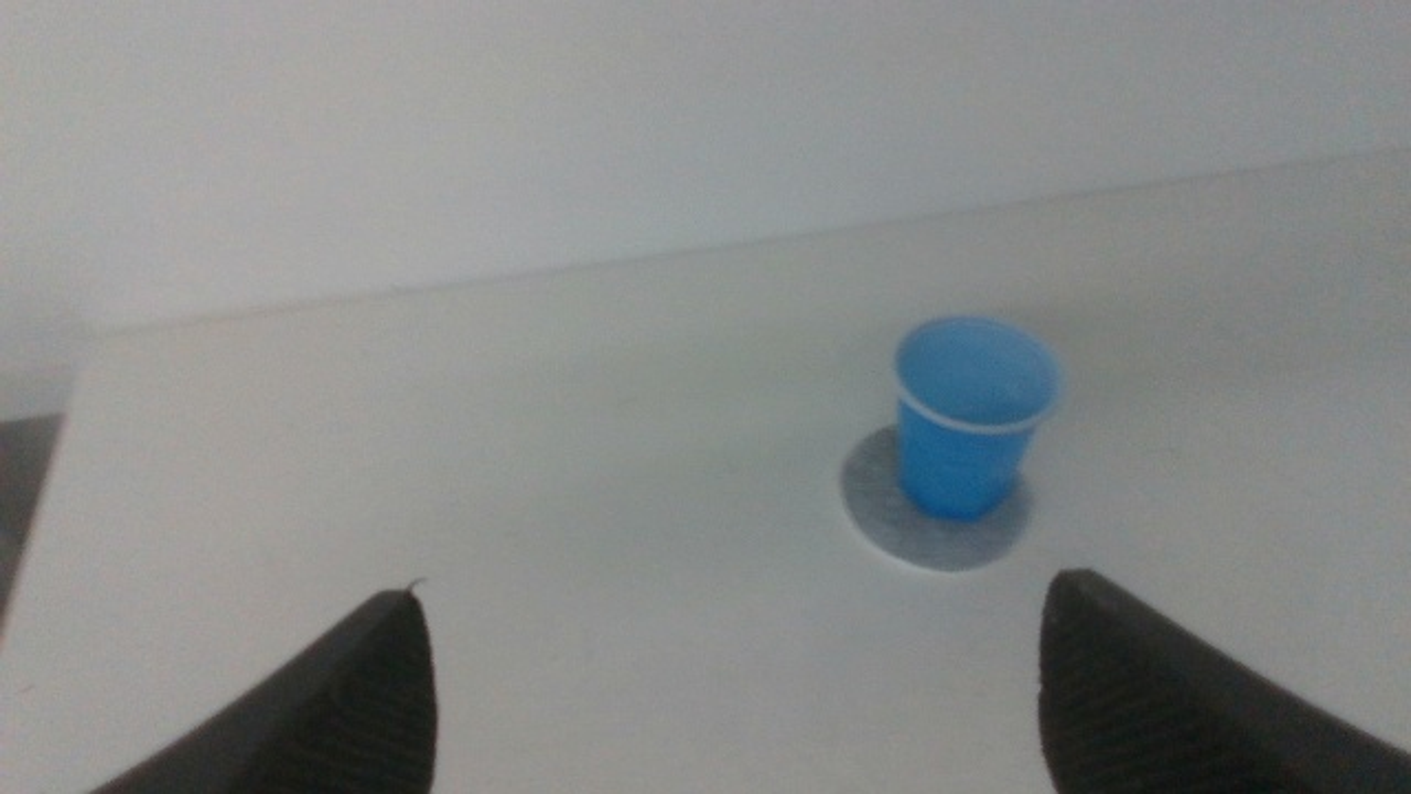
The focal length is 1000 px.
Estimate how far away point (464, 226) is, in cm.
56.5
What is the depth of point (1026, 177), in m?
0.624
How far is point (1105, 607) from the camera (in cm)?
10.4
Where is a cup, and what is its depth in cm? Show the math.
Location: (973, 415)
Opposite edges: (977, 318), (977, 519)
Size in the image = 519 - 318 = 201 px
Physical size: about 9.1 cm
Depth = focal length * physical size / size in the image = 1000 * 9.1 / 201 = 45.3 cm
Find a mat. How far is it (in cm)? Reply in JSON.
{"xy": [935, 543], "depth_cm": 44.7}
